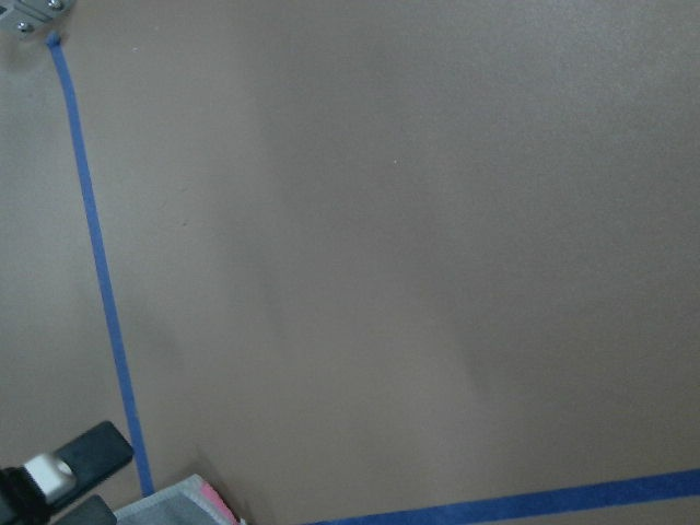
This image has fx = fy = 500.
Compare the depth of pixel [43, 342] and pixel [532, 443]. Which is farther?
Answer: pixel [43, 342]
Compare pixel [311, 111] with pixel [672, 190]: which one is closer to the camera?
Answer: pixel [672, 190]
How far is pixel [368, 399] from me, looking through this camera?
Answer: 26 cm
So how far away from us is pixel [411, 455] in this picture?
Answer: 25 cm
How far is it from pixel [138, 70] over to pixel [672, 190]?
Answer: 32 cm
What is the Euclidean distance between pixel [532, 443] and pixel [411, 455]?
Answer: 6 cm
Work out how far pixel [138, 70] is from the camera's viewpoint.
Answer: 34 cm
